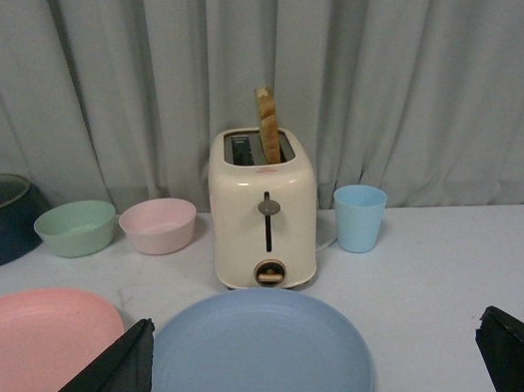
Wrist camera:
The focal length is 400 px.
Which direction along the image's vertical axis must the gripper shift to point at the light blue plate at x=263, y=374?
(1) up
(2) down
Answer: 2
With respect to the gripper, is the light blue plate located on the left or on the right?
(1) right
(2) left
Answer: 2
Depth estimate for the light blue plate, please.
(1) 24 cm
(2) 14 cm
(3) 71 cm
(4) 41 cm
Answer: 4
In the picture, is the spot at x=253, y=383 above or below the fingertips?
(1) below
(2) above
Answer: 1
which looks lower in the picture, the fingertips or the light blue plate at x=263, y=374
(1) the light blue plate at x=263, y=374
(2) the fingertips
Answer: 1
